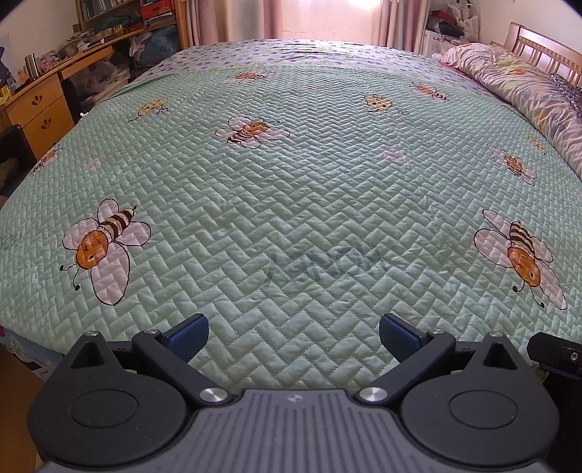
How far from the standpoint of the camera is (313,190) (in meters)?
0.356

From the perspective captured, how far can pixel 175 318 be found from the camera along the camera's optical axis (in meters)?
0.243

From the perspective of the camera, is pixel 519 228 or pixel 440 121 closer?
pixel 519 228

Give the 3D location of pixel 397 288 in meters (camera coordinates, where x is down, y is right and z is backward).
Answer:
(0.038, 0.108, -0.270)

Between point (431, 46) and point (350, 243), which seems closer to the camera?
point (350, 243)

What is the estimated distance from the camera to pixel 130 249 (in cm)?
29.2

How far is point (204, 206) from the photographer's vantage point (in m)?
0.338

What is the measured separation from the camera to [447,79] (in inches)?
36.30

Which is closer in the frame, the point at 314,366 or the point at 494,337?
the point at 494,337

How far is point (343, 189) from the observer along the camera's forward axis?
358 millimetres

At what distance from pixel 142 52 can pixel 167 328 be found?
2416 mm

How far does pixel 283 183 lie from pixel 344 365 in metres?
0.244

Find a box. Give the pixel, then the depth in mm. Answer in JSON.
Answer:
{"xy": [435, 42], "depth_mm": 1581}

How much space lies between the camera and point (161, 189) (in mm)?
363

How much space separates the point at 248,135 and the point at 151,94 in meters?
0.506

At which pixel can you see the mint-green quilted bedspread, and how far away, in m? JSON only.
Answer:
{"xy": [291, 204], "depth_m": 0.341}

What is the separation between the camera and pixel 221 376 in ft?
0.698

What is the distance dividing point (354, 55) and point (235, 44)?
2.300ft

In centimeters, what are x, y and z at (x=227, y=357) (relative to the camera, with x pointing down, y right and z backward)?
(9.3, -6.0, -22.4)
